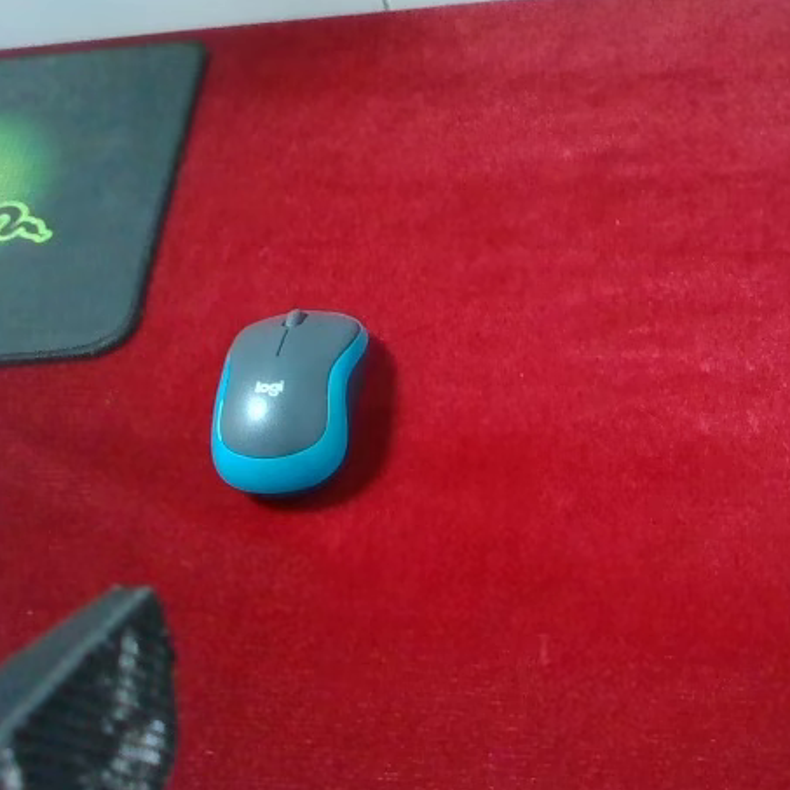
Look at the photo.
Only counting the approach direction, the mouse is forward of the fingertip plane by 293mm.
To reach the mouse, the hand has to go left.
